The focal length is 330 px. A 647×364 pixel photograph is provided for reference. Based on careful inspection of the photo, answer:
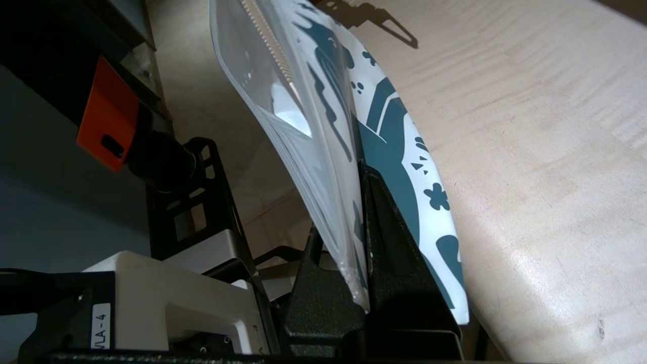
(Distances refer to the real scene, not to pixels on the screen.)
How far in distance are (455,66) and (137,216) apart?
1132mm

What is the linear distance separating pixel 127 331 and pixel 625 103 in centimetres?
38.1

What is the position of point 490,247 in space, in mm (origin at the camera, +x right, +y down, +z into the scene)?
(107, 43, 210)

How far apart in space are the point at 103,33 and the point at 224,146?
131.8 cm

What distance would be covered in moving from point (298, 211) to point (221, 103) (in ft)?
2.771

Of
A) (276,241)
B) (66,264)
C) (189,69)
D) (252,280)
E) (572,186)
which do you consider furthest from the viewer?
(189,69)

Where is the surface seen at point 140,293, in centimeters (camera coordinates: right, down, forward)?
(-14.9, 9.1, 26.0)

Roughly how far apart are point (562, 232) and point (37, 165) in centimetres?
113.0

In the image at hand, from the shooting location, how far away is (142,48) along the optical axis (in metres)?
2.220

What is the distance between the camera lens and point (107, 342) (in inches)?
8.45

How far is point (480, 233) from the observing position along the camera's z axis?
0.707 feet

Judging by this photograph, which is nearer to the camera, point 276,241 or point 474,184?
point 474,184

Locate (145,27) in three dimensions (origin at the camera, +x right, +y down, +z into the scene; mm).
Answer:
(-1329, -1134, 2400)

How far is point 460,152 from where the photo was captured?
24.5 centimetres

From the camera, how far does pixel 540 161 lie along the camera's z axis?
0.221 m

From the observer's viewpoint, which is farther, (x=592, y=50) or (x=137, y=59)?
(x=137, y=59)

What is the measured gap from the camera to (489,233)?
0.699 feet

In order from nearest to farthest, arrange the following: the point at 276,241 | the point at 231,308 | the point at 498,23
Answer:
the point at 498,23 < the point at 231,308 < the point at 276,241

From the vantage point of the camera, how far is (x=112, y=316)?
227 millimetres

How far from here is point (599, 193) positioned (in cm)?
20.0

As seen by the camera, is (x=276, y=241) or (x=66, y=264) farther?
(x=276, y=241)

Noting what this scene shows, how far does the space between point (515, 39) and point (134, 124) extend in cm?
47.7

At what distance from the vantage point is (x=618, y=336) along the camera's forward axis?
6.62 inches
